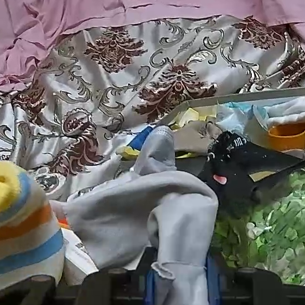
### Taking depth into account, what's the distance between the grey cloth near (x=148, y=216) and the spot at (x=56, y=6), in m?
Around 1.150 metres, point to point.

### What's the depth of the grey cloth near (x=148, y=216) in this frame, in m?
The depth is 0.143 metres.

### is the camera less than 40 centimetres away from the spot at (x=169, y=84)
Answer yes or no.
no

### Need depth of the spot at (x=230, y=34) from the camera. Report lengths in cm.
76.0 centimetres, roughly.

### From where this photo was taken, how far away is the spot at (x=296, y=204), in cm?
About 23.4 centimetres.

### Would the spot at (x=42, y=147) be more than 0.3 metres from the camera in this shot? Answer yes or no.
yes

